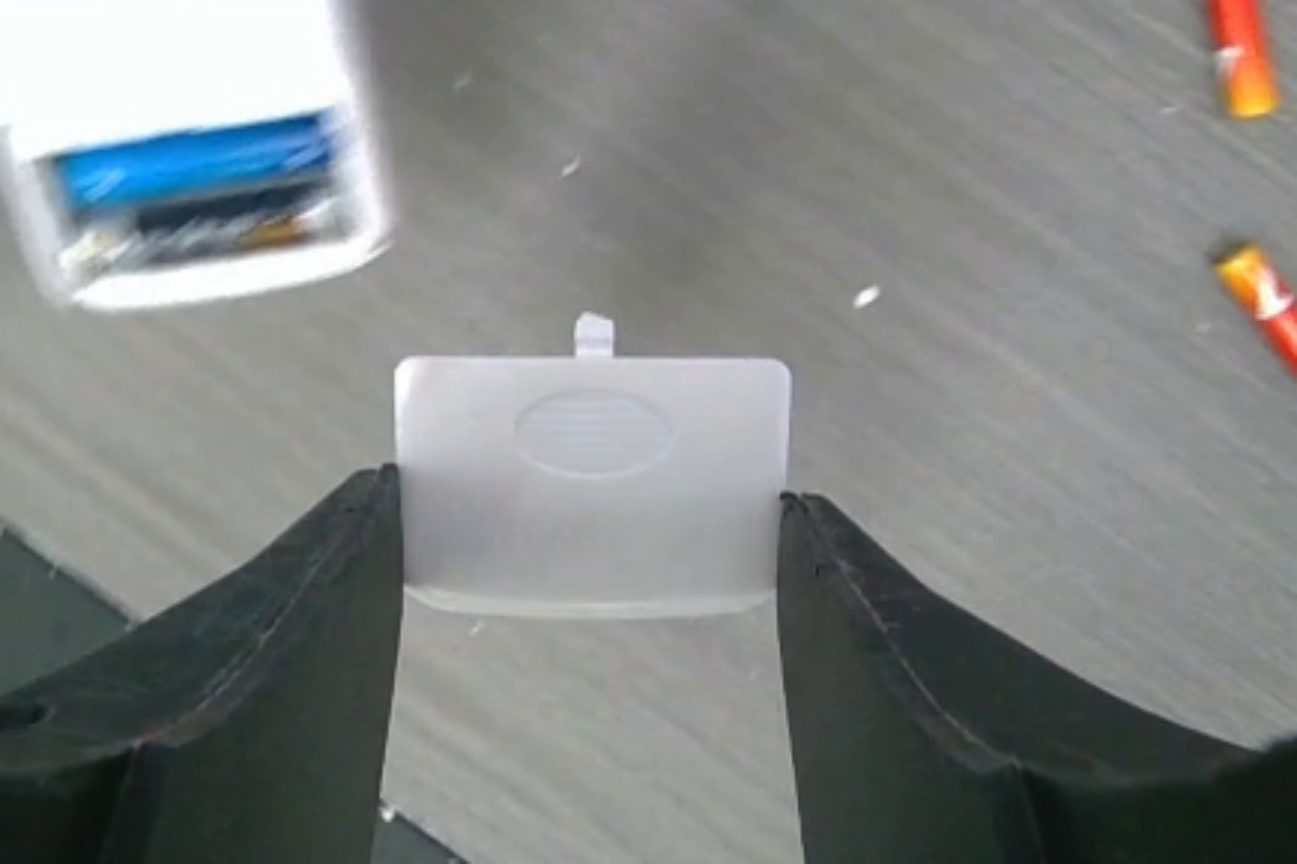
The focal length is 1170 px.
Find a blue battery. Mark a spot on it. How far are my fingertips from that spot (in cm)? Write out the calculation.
Where the fingertips would meet: pixel (592, 508), depth ≈ 14.9 cm
Blue battery: pixel (121, 174), depth ≈ 17.2 cm
Forward = object depth − fingertip depth = 17.2 − 14.9 = 2.3 cm
Right of the fingertips ≈ -7.0 cm
Down from the fingertips ≈ -4.6 cm
Total distance = √(forward² + right² + down²) = √(2.3² + (-7.0)² + (-4.6)²) = 8.7 cm
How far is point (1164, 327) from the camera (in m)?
0.284
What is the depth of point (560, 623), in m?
0.317
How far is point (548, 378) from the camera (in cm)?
14.7
